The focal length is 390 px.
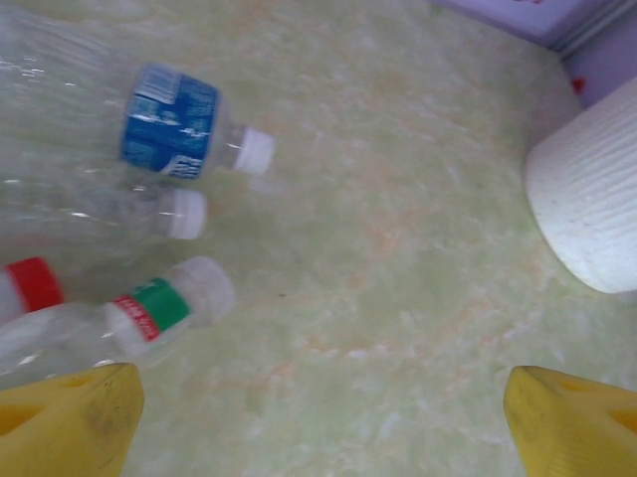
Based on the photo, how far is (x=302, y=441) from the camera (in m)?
0.249

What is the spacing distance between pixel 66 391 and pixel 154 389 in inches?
6.39

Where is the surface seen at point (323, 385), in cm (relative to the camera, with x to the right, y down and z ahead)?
(0.4, 10.2, 27.0)

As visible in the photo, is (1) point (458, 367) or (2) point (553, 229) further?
(2) point (553, 229)

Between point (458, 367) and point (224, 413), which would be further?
point (458, 367)

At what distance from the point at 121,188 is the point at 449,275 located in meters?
0.283

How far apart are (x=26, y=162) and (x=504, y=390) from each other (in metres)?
0.397

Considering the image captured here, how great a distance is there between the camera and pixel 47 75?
0.213 m

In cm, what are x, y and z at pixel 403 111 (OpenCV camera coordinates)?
(9.3, -13.8, 42.5)

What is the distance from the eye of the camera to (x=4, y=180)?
214mm

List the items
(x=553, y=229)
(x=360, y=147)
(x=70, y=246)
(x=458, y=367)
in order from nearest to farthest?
(x=70, y=246), (x=458, y=367), (x=360, y=147), (x=553, y=229)

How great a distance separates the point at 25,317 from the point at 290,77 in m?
0.286

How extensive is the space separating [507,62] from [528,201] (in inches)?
10.13

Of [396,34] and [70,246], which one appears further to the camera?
[396,34]

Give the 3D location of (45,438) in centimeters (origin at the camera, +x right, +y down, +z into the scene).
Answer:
(-4.5, 3.3, 6.4)

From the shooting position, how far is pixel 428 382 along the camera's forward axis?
0.312 metres

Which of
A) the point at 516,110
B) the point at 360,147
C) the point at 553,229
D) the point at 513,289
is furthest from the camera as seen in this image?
the point at 516,110

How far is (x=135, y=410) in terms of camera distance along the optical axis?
94 millimetres

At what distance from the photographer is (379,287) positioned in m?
0.323

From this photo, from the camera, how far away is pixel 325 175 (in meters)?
0.340

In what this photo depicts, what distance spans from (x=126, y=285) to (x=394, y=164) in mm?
265

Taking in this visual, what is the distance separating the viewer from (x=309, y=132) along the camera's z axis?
1.143 ft

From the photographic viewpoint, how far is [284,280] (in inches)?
11.19
